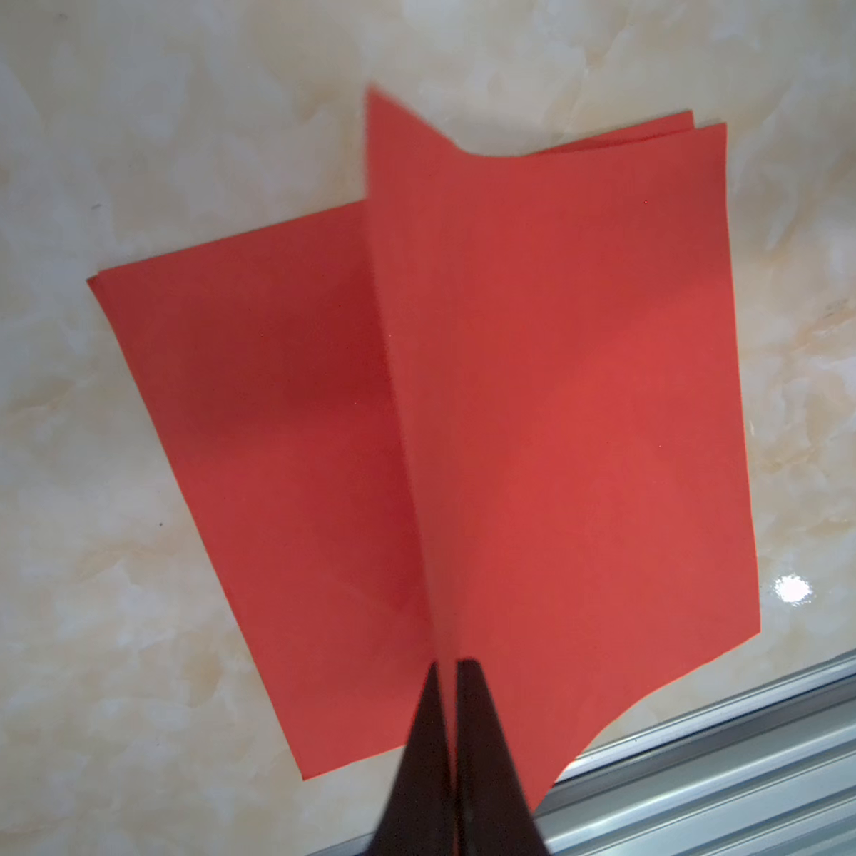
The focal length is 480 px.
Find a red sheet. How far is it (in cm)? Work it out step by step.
Pixel: (561, 435)
Edges: (209, 554), (734, 328)
Size in pixels = √((734 - 209)² + (554 - 328)²) = 572 px
Physical size ≈ 20.4 cm
Distance = focal length · physical size / size in pixels = 480 · 20.4 / 572 = 17.1 cm
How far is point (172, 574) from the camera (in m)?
0.17
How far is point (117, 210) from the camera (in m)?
0.14
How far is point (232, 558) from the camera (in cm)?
17.0
